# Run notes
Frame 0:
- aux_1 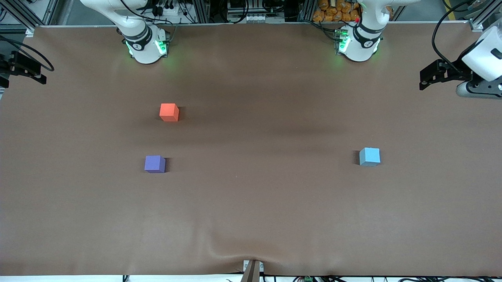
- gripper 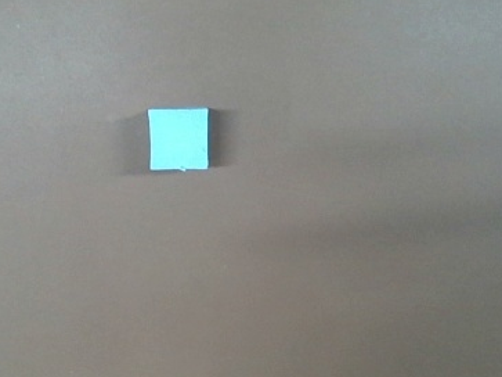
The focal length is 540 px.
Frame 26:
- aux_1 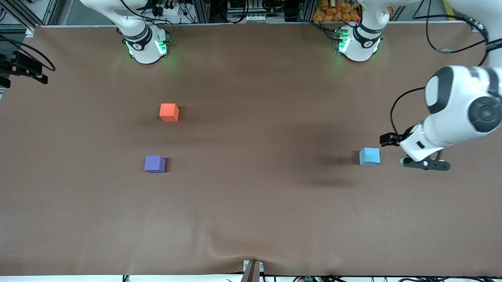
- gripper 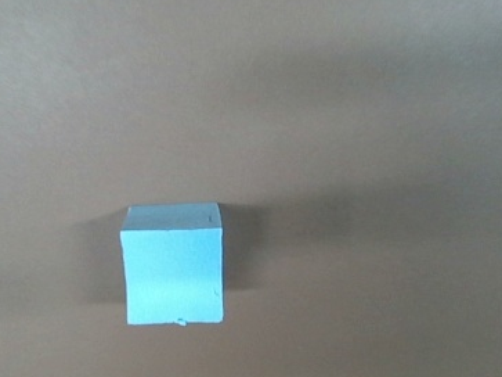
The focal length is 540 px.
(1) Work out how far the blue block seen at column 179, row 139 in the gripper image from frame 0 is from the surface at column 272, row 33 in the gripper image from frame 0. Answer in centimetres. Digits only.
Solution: 15.6
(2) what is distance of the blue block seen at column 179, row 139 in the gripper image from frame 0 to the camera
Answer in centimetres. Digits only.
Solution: 53.7
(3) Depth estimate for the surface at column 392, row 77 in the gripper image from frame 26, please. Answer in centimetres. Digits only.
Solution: 36.0
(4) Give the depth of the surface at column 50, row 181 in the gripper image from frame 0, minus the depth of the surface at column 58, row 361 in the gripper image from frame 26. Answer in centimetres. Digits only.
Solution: 21.0
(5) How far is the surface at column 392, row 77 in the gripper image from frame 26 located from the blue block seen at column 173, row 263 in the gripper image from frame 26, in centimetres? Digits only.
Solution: 18.2
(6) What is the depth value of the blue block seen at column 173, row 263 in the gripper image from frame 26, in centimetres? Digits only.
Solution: 31.0
